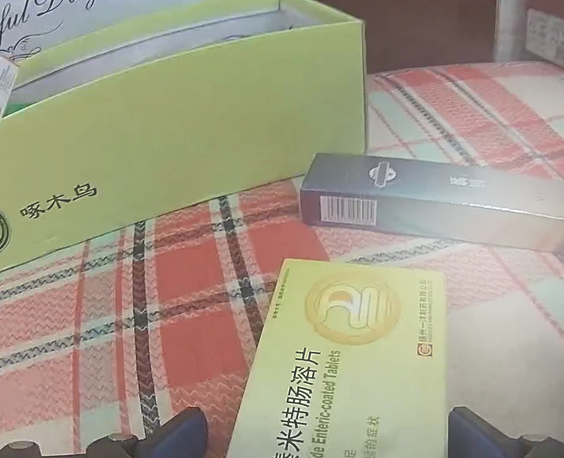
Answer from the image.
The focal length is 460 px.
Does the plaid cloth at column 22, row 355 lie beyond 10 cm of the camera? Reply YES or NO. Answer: YES
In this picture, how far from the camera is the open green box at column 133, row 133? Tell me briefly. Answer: The depth is 22.4 cm.
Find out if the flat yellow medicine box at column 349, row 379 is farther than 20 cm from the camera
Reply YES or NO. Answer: NO
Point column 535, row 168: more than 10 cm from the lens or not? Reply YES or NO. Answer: YES
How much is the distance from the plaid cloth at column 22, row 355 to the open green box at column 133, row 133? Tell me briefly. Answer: I get 12.2 cm.
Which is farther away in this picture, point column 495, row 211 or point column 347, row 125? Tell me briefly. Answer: Point column 347, row 125, by depth.
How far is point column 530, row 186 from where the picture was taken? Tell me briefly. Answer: 21.6 cm.
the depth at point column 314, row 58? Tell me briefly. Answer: Its depth is about 22.6 cm.
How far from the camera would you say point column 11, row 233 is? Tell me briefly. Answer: Approximately 23.1 cm.
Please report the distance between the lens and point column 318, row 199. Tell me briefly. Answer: It's roughly 22.8 cm from the lens.
